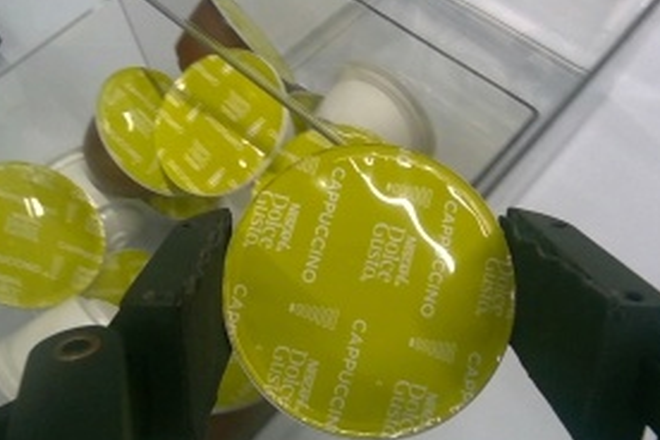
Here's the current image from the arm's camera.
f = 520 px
Query: Wider than 0.09 m? I mean the yellow-green lid at pixel (x=369, y=266). Yes or no?
Result: No.
